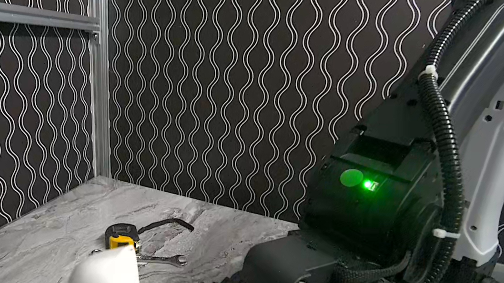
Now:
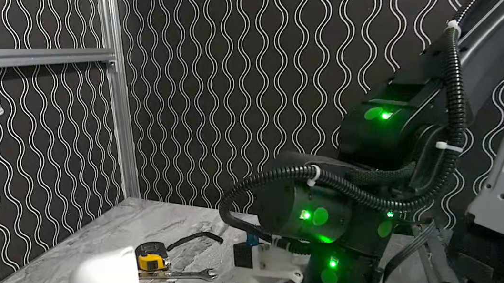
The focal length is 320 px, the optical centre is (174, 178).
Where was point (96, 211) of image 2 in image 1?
[64, 186]
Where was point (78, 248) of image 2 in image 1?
[45, 222]
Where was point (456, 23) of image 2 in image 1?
moved
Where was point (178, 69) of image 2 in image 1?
[165, 51]
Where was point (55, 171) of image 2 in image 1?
[26, 140]
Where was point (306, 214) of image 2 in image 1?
moved
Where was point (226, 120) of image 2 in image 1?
[207, 110]
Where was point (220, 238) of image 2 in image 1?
[190, 226]
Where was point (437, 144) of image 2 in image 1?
moved
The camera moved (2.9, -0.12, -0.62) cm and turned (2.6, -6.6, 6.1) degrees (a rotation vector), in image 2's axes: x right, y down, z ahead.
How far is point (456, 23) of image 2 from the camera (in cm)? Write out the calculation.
In image 1: it moved, so can't triangulate
Estimated depth ≈ 27.5 cm
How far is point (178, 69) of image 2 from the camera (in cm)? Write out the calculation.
In image 1: (165, 51)
Lens distortion: small, but non-square pixels can throw off triangulation
Estimated depth ≈ 85.2 cm
